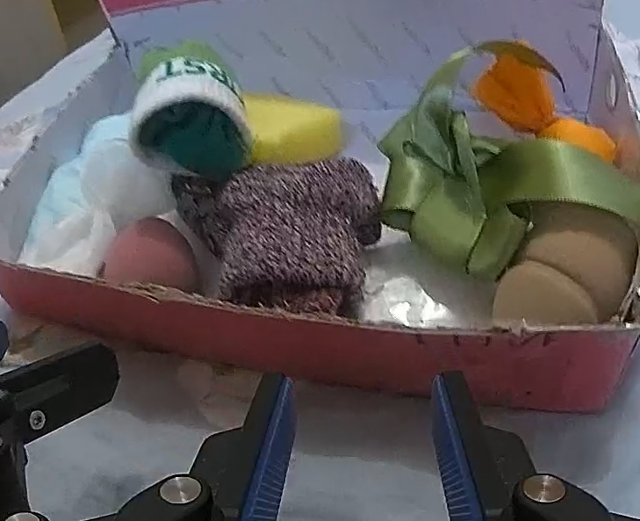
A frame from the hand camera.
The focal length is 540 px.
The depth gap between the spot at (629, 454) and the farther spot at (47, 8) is 101cm.
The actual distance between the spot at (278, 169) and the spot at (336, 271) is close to 5cm.
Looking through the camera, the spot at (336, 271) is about 17cm away.
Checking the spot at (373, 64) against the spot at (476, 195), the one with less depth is the spot at (476, 195).
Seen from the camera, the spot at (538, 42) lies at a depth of 23cm.
